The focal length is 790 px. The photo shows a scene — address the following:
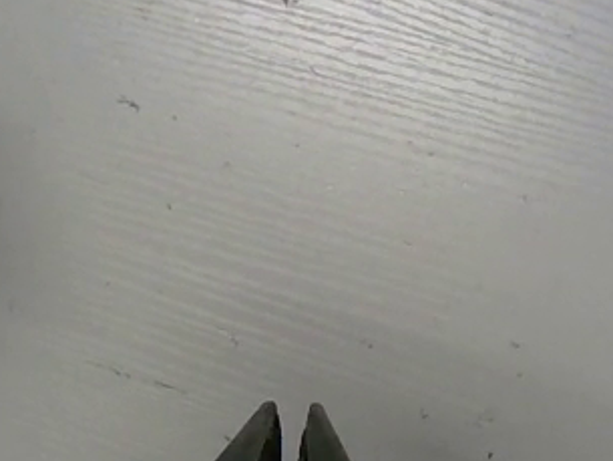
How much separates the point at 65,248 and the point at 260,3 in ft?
0.351

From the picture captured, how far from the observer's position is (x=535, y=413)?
0.265 metres

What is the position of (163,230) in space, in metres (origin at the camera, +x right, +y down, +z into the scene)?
(-0.049, 0.001, 0.276)

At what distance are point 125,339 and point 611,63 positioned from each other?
188 millimetres

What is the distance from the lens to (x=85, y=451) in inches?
11.17

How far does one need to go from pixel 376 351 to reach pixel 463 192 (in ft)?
0.200

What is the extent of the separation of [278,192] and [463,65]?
0.073 m

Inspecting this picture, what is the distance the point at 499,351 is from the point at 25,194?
6.84 inches

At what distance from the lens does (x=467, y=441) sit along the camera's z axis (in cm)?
26.8

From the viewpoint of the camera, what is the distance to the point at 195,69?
0.273m

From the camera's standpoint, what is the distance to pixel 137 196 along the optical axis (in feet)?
0.909

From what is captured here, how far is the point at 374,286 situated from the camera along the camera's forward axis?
269mm

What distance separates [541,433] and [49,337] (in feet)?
0.585

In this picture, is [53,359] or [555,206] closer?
[555,206]

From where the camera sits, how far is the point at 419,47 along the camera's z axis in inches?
10.40

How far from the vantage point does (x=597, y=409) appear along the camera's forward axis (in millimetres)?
262

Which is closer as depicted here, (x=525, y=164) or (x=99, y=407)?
(x=525, y=164)

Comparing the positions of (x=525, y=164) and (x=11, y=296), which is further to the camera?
(x=11, y=296)

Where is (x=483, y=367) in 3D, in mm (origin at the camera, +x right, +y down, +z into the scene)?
(61, 47, 266)

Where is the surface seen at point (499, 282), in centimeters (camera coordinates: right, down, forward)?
(6.5, 1.8, 26.4)

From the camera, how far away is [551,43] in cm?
25.9
